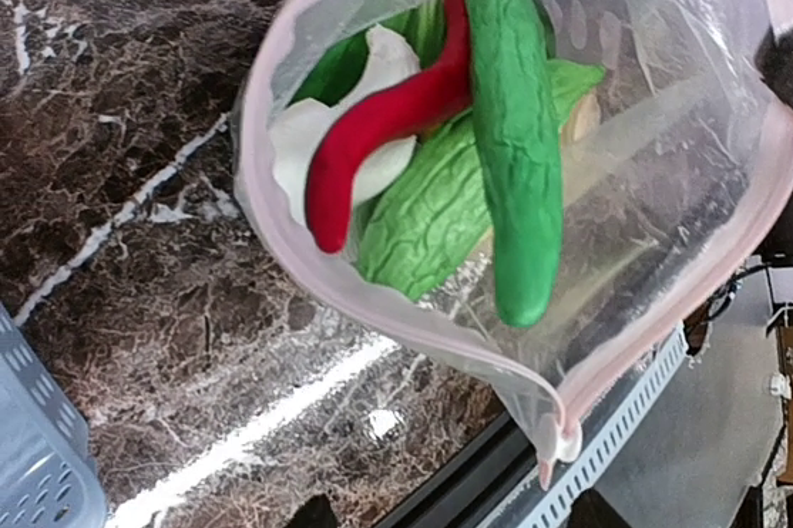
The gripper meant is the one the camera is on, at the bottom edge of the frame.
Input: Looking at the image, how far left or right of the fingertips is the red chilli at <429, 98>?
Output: 0.7 cm left.
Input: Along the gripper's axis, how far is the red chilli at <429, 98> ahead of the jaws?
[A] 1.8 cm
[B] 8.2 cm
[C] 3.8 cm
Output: B
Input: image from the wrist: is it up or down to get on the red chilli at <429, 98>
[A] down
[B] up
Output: B
